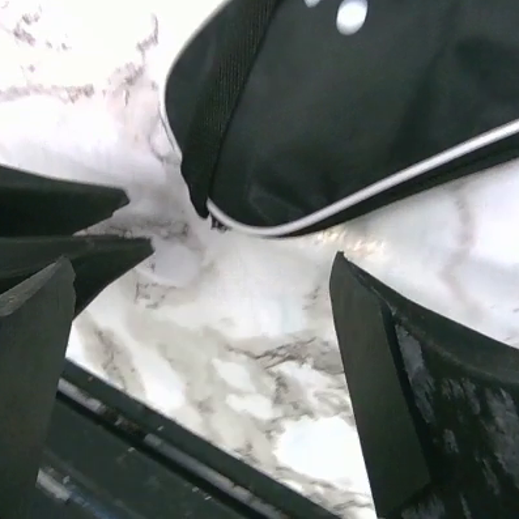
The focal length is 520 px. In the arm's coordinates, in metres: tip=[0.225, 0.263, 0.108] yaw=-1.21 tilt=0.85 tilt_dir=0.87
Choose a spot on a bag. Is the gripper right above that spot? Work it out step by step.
Bag: pixel (422, 38)
Spot straight below the gripper: (286, 234)
Offset right in the picture ≈ 0.049 m
Offset up in the picture ≈ 0.070 m
Picture right, in the arm's axes = (cos(yaw), sin(yaw)) = (cos(-1.21), sin(-1.21)) = (0.353, -0.936)
Picture up, in the arm's axes = (-sin(yaw), cos(yaw)) = (0.936, 0.353)
Move = offset right * picture right + offset up * picture up = 0.049 * (0.353, -0.936) + 0.070 * (0.936, 0.353) = (0.083, -0.021) m
Goal = tip + move = (0.225, 0.263) + (0.083, -0.021) = (0.308, 0.242) m
Length of the move = sqrt(0.083^2 + (-0.021)^2) = 0.086 m
Lined up (within 0.02 m)? 0.086 >= 0.02, so no
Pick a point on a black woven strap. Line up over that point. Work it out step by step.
Black woven strap: pixel (258, 1)
Spot straight below the gripper: (286, 234)
Offset right in the picture ≈ -0.013 m
Offset up in the picture ≈ 0.090 m
Picture right, in the arm's axes = (cos(yaw), sin(yaw)) = (cos(-1.21), sin(-1.21)) = (0.353, -0.936)
Picture up, in the arm's axes = (-sin(yaw), cos(yaw)) = (0.936, 0.353)
Move = offset right * picture right + offset up * picture up = -0.013 * (0.353, -0.936) + 0.090 * (0.936, 0.353) = (0.080, 0.044) m
Goal = tip + move = (0.225, 0.263) + (0.080, 0.044) = (0.305, 0.307) m
Length of the move = sqrt(0.080^2 + 0.044^2) = 0.091 m
Lined up to begin with (within 0.02 m)? 0.091 >= 0.02, so no
